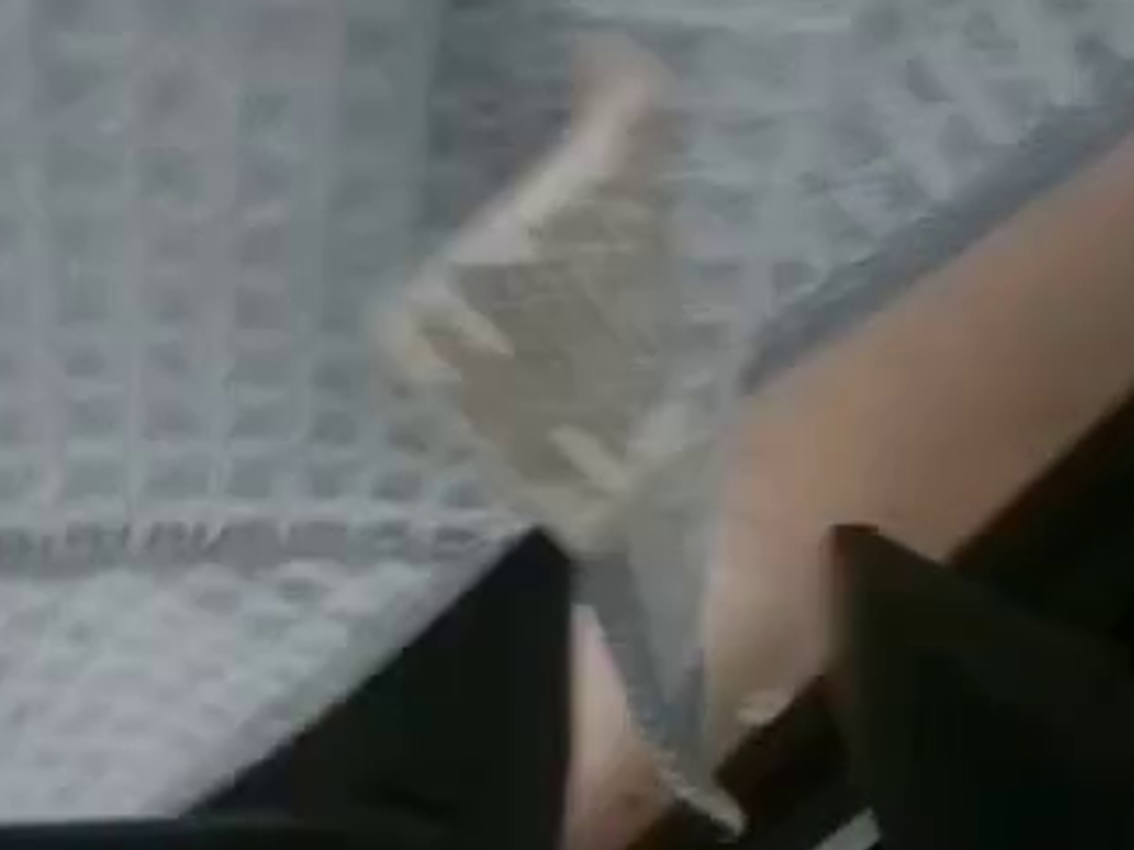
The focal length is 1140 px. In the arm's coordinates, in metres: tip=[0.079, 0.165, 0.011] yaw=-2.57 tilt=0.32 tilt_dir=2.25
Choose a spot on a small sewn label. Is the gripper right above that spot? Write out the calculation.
Small sewn label: at (554, 351)
Where the gripper would land: (716, 488)
Gap right in the image ≈ -0.017 m
Gap up in the image ≈ 0.017 m
Image right, in the arm's axes = (cos(yaw), sin(yaw)) = (cos(-2.57), sin(-2.57)) = (-0.841, -0.541)
Image up, in the arm's axes = (-sin(yaw), cos(yaw)) = (0.541, -0.841)
Move = gap right * image right + gap up * image up = -0.017 * (-0.841, -0.541) + 0.017 * (0.541, -0.841) = (0.023, -0.005) m
New position = tip + move = (0.079, 0.165) + (0.023, -0.005) = (0.102, 0.160) m
Length of the move = sqrt(0.023^2 + (-0.005)^2) = 0.024 m
Lined up (within 0.02 m)? 0.024 >= 0.02, so no
